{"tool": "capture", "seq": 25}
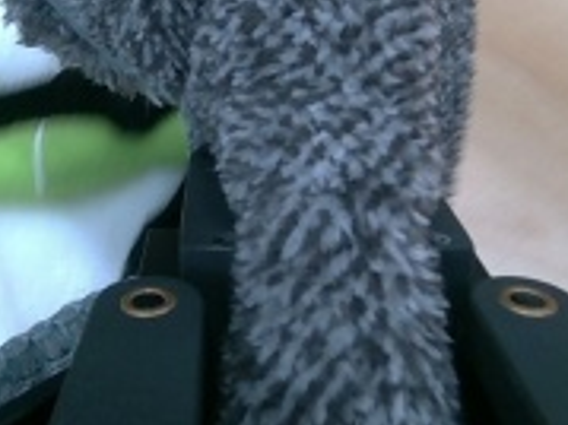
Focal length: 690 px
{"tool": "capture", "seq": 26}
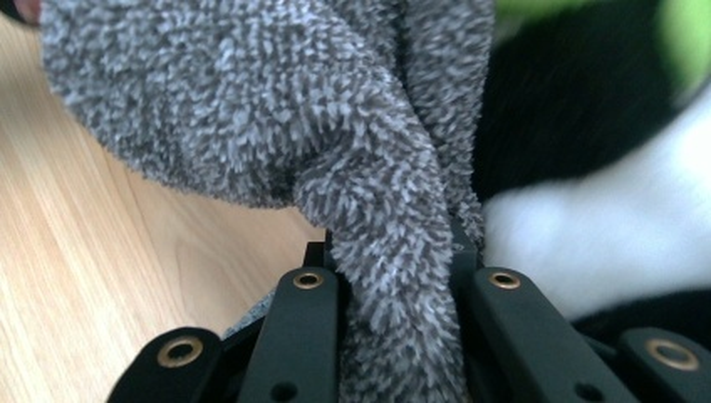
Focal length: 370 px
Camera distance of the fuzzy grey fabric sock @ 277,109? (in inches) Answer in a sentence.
The scene depth at the fuzzy grey fabric sock @ 277,109 is 2.9 inches.
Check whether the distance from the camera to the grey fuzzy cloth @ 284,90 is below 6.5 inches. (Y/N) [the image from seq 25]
Y
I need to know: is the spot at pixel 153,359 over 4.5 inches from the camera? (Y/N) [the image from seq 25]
N
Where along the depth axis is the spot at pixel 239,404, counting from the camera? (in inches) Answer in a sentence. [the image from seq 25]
The spot at pixel 239,404 is at a depth of 2.8 inches.
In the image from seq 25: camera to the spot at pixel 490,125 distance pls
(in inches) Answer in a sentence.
The camera's distance to the spot at pixel 490,125 comes out to 10.4 inches.
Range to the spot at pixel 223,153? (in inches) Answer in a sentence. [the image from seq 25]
The spot at pixel 223,153 appears at a camera distance of 3.2 inches.
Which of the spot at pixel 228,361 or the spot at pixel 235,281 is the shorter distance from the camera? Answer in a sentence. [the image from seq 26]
Weighing the spot at pixel 228,361 against the spot at pixel 235,281 for camera distance, the nearer is the spot at pixel 228,361.
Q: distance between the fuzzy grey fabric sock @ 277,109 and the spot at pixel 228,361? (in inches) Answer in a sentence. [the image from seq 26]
The distance separating the fuzzy grey fabric sock @ 277,109 and the spot at pixel 228,361 is roughly 1.9 inches.
